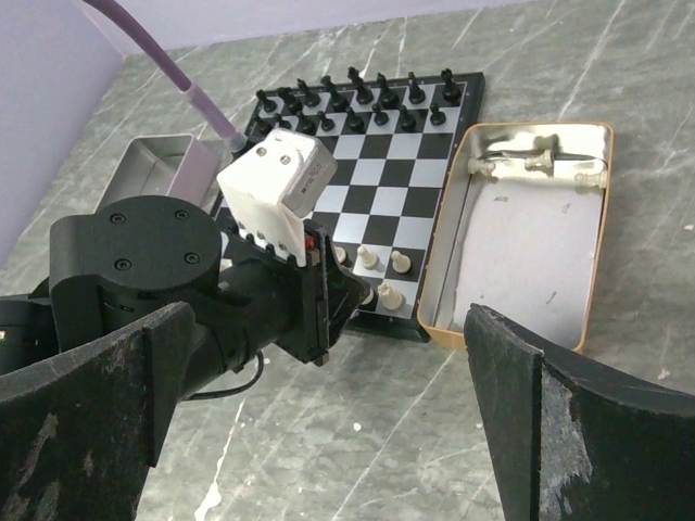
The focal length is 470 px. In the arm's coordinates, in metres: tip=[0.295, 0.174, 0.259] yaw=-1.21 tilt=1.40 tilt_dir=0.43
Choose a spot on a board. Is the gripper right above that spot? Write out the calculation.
Board: pixel (377, 206)
Where the gripper would land: (467, 436)
Gap right in the image ≈ -0.056 m
Gap up in the image ≈ 0.210 m
Image right, in the arm's axes = (cos(yaw), sin(yaw)) = (cos(-1.21), sin(-1.21)) = (0.353, -0.936)
Image up, in the arm's axes = (-sin(yaw), cos(yaw)) = (0.936, 0.353)
Move = gap right * image right + gap up * image up = -0.056 * (0.353, -0.936) + 0.210 * (0.936, 0.353) = (0.177, 0.127) m
Goal = tip + move = (0.295, 0.174) + (0.177, 0.127) = (0.472, 0.301) m
Distance to move = sqrt(0.177^2 + 0.127^2) = 0.218 m
Lined up (within 0.02 m)? 0.218 >= 0.02, so no
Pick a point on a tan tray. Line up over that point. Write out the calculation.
Tan tray: pixel (521, 219)
Where the gripper would land: (467, 436)
Gap right in the image ≈ 0.069 m
Gap up in the image ≈ 0.172 m
Image right, in the arm's axes = (cos(yaw), sin(yaw)) = (cos(-1.21), sin(-1.21)) = (0.353, -0.936)
Image up, in the arm's axes = (-sin(yaw), cos(yaw)) = (0.936, 0.353)
Move = gap right * image right + gap up * image up = 0.069 * (0.353, -0.936) + 0.172 * (0.936, 0.353) = (0.185, -0.004) m
Goal = tip + move = (0.295, 0.174) + (0.185, -0.004) = (0.480, 0.170) m
Distance to move = sqrt(0.185^2 + (-0.004)^2) = 0.185 m
Lined up already (within 0.02 m)? 0.185 >= 0.02, so no
